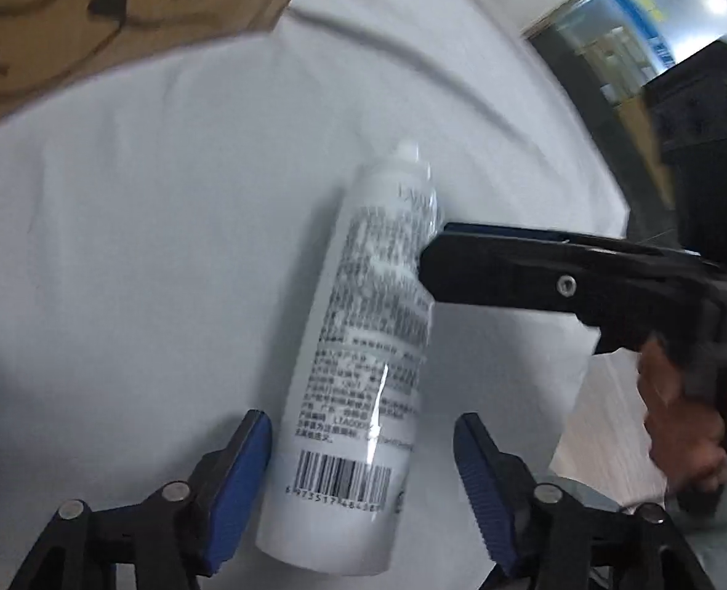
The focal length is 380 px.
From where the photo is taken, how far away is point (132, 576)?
0.091 metres

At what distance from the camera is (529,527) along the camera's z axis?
67 millimetres

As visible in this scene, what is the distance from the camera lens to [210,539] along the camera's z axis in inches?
2.49

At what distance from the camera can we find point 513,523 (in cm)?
6.8

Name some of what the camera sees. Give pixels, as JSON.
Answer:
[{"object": "white bottle", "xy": [361, 358]}]

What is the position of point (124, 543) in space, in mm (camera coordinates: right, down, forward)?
(-50, 51, 55)

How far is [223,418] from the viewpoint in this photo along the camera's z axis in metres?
0.146

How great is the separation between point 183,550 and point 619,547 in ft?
0.305

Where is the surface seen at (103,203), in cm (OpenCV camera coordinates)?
(-11.6, -4.2, 13.7)

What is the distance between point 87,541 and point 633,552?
11.8cm

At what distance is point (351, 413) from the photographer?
110 mm

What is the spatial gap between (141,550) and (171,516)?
0.48 inches

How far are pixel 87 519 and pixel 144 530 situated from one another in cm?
1.6

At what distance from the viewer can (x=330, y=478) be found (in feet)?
0.332

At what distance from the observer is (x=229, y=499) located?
79 mm
